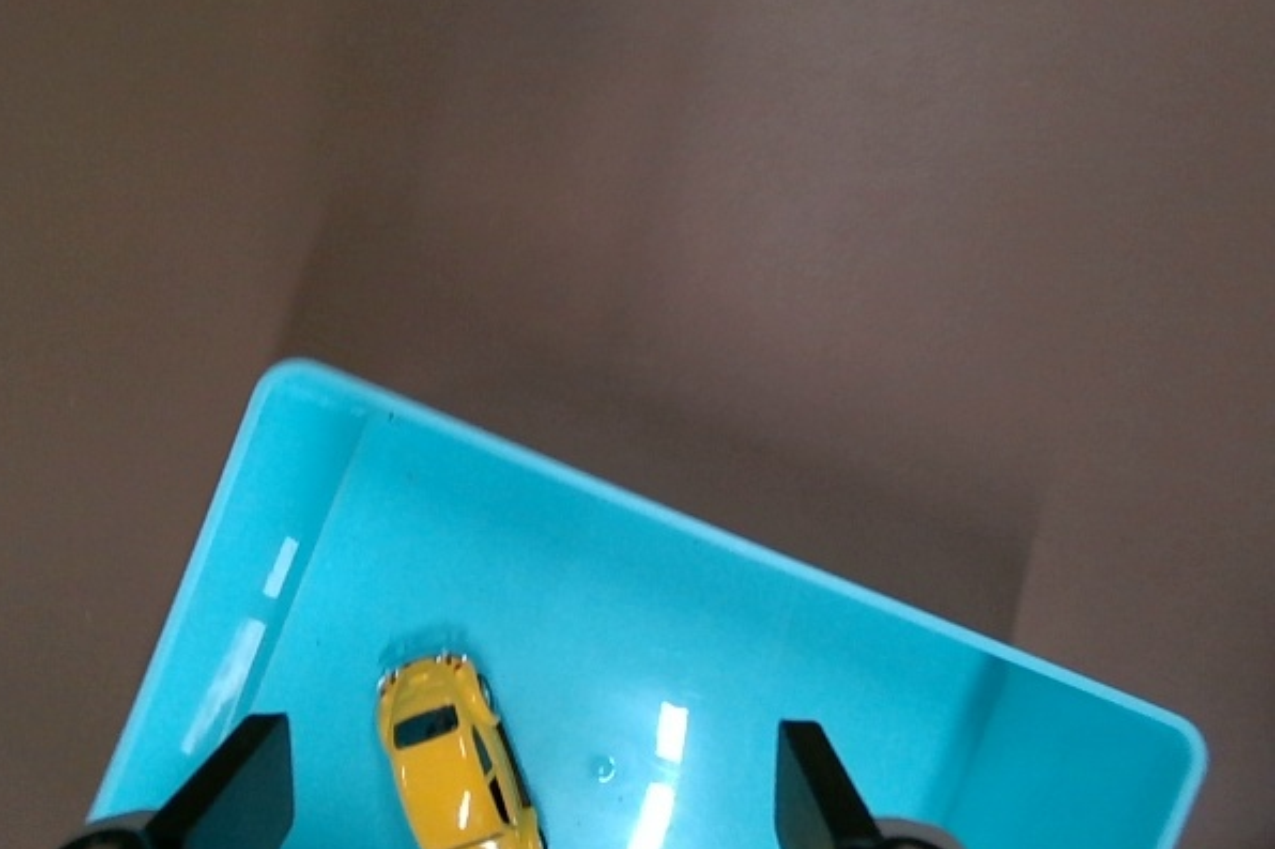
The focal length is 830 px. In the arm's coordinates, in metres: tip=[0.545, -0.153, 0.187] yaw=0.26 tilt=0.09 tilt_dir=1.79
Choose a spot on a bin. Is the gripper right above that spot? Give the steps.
Bin: pixel (912, 659)
Spot straight below the gripper: (565, 562)
Error right in the picture ≈ 0.151 m
Error up in the picture ≈ -0.045 m
Picture right, in the arm's axes = (cos(yaw), sin(yaw)) = (cos(0.26), sin(0.26)) = (0.966, 0.257)
Picture up, in the arm's axes = (-sin(yaw), cos(yaw)) = (-0.257, 0.966)
Move = error right × picture right + error up × picture up = 0.151 × (0.966, 0.257) + (-0.045) × (-0.257, 0.966) = (0.157, -0.005) m
New position = tip + move = (0.545, -0.153) + (0.157, -0.005) = (0.702, -0.158) m
Distance to move = √(0.157² + (-0.005)²) = 0.157 m
Lined up (within 0.02 m)? 0.157 ≥ 0.02, so no
